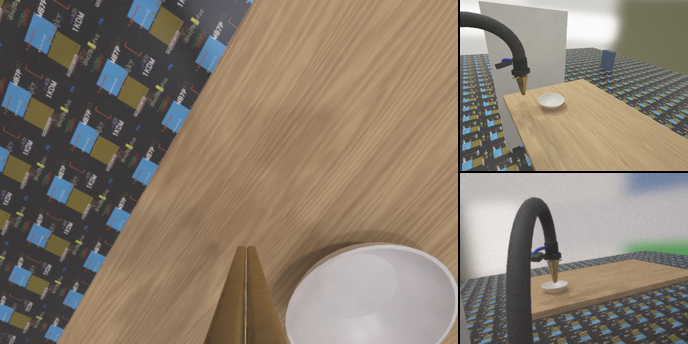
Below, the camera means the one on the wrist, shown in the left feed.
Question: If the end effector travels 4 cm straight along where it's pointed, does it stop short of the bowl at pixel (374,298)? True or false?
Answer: true

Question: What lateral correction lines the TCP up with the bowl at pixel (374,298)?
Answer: 11.4 cm right

